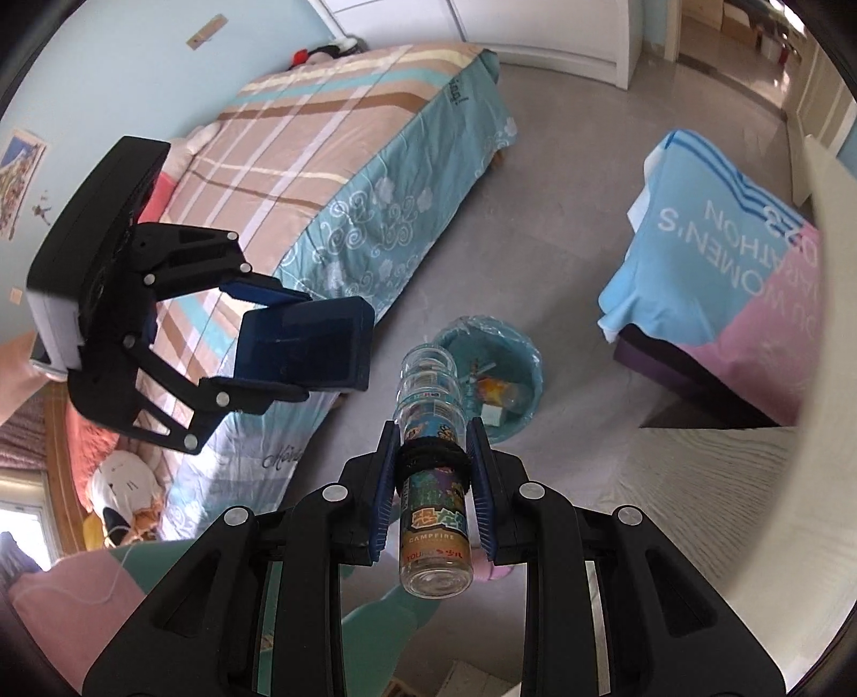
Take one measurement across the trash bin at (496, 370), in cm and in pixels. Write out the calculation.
True size ≈ 23.5 cm
Opposite edges: (467, 317), (523, 426)
Apparent size = √((523 - 467)² + (426 - 317)²) = 123 px
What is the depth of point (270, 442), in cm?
73.6
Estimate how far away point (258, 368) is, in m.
0.183
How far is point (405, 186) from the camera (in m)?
0.700
